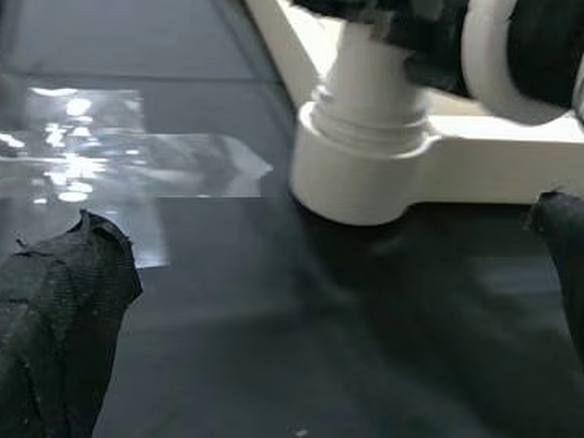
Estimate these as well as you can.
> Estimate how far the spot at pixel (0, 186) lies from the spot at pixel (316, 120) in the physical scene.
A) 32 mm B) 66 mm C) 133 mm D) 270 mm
C) 133 mm
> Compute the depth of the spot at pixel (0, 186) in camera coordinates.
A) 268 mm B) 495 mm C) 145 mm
A) 268 mm
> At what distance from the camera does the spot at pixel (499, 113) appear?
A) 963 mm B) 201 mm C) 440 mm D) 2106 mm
B) 201 mm
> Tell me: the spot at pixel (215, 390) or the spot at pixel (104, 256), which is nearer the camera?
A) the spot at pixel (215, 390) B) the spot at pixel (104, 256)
B) the spot at pixel (104, 256)
